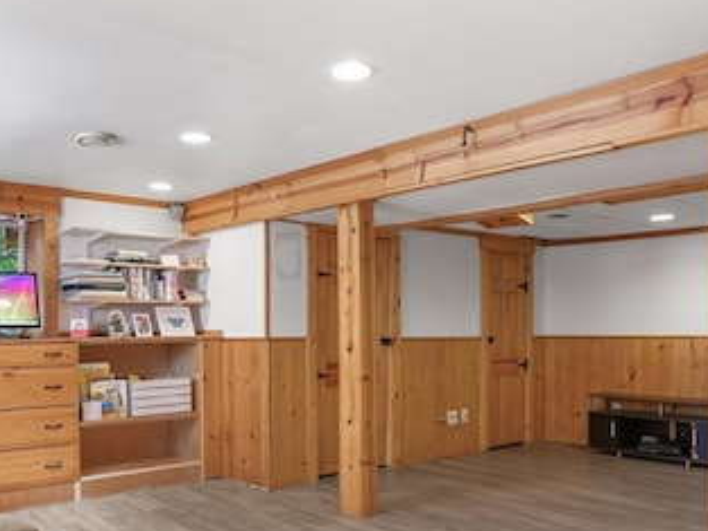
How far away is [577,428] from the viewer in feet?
23.9

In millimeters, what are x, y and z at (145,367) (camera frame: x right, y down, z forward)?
(-1729, 844, 5548)

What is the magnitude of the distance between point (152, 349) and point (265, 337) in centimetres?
113

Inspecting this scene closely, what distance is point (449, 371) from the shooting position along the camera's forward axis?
663cm

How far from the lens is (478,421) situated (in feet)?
22.4

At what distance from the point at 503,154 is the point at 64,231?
323 centimetres

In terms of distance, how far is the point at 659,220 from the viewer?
631cm

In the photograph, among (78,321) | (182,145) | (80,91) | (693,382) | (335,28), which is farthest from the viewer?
(693,382)

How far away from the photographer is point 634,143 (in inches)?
124

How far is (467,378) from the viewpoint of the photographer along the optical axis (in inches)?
267

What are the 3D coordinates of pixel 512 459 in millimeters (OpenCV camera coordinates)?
(1433, 1798, 6391)

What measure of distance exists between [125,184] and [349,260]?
5.84ft

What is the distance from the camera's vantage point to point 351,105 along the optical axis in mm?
3329

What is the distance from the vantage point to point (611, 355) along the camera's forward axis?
284 inches

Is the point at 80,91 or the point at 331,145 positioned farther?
the point at 331,145

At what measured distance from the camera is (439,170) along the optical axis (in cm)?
386

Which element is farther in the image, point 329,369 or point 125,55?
point 329,369

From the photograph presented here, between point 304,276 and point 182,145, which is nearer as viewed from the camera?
point 182,145

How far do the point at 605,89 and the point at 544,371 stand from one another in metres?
4.90

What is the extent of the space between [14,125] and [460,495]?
12.3 ft

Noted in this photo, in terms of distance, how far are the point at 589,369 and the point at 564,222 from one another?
177 centimetres

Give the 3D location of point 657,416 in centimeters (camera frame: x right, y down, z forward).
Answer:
(271, 140, 649)

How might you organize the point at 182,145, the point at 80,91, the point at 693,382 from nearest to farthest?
the point at 80,91
the point at 182,145
the point at 693,382
